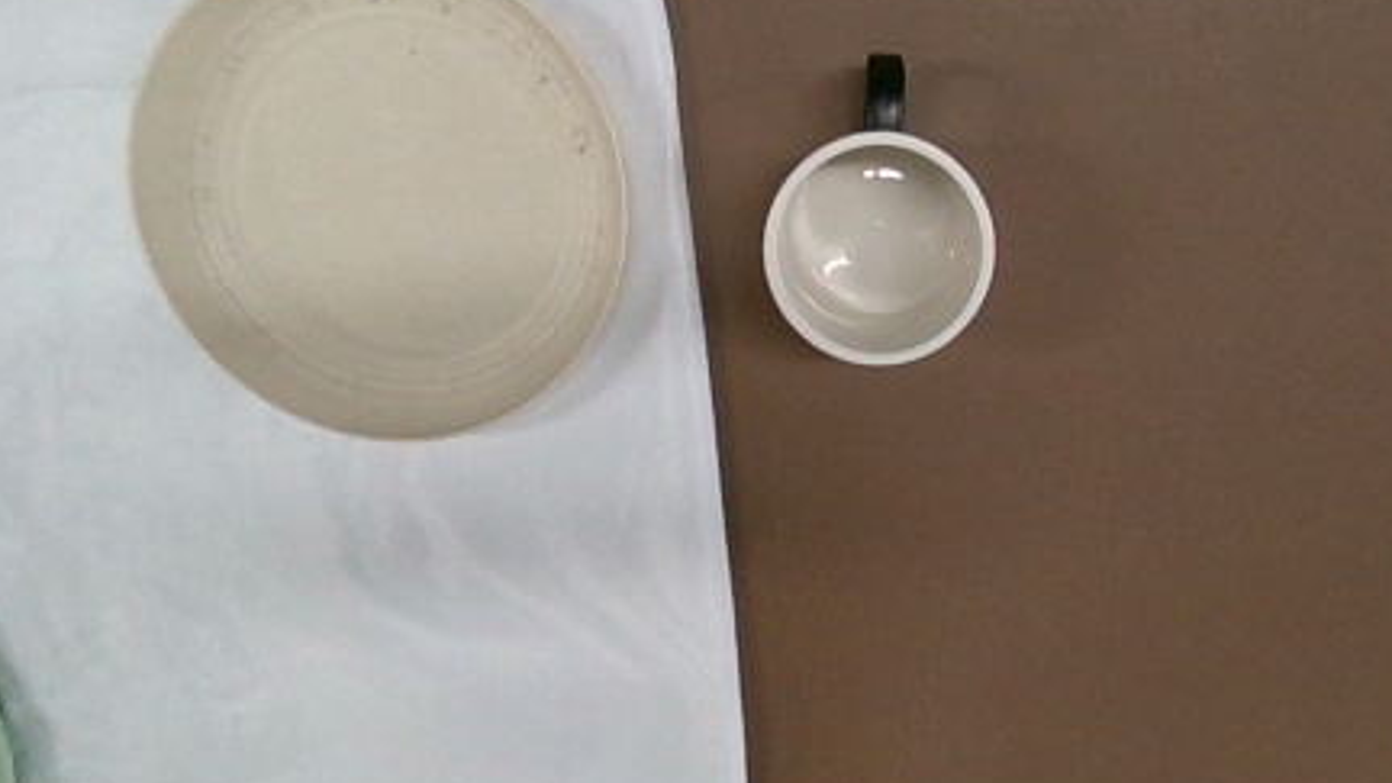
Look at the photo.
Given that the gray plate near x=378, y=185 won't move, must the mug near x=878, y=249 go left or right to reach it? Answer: Left
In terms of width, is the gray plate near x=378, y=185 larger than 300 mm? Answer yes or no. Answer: No
